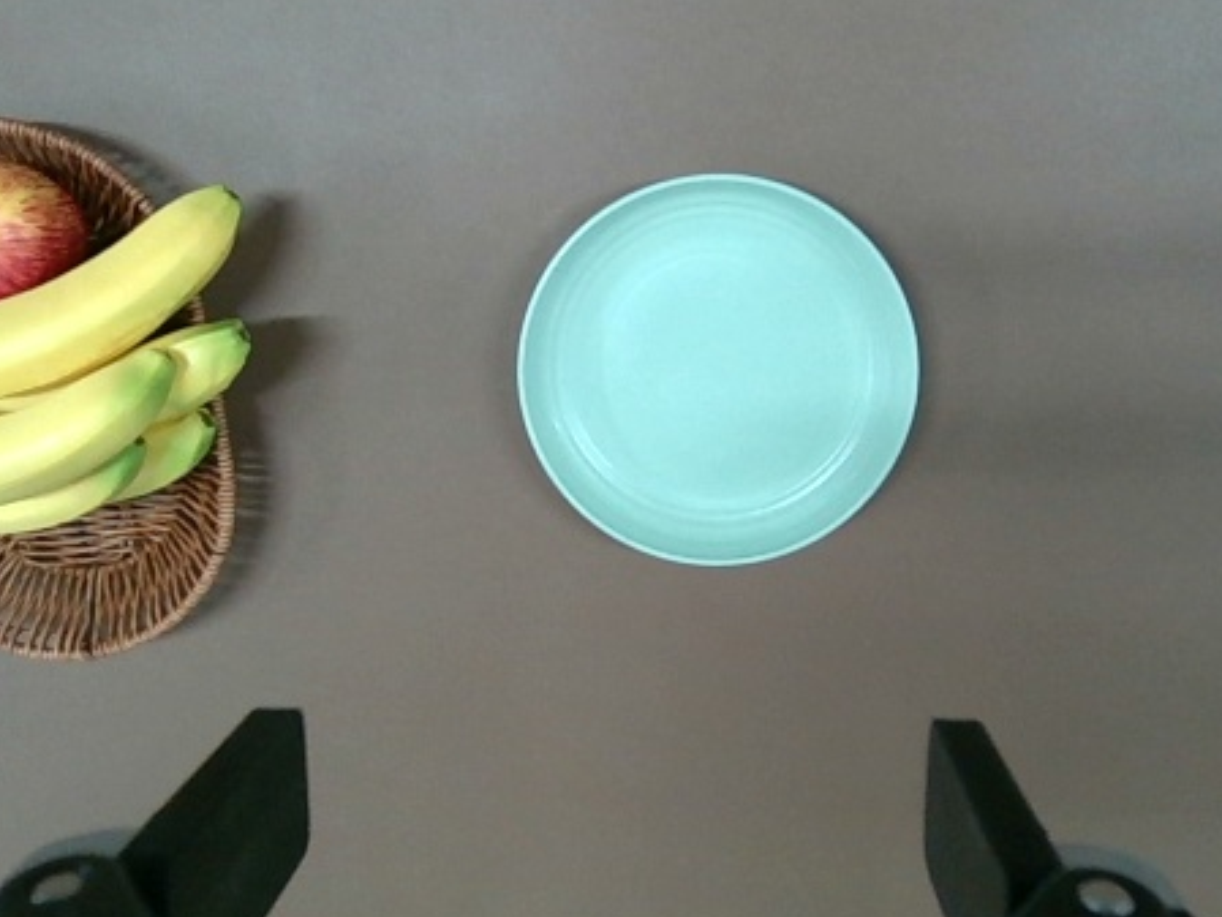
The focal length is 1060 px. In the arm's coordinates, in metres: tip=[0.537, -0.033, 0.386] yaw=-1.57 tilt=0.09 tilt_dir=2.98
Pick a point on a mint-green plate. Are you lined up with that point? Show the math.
Mint-green plate: at (717, 338)
Where the gripper would land: (676, 367)
Error right in the image ≈ 0.021 m
Error up in the image ≈ 0.015 m
Image right, in the arm's axes = (cos(yaw), sin(yaw)) = (cos(-1.57), sin(-1.57)) = (0.001, -1.000)
Image up, in the arm's axes = (-sin(yaw), cos(yaw)) = (1.000, 0.001)
Move = error right × image right + error up × image up = 0.021 × (0.001, -1.000) + 0.015 × (1.000, 0.001) = (0.015, -0.021) m
Target = tip + move = (0.537, -0.033) + (0.015, -0.021) = (0.552, -0.054) m
Distance to move = √(0.015² + (-0.021)²) = 0.026 m
Lined up (within 0.02 m)? 0.026 ≥ 0.02, so no
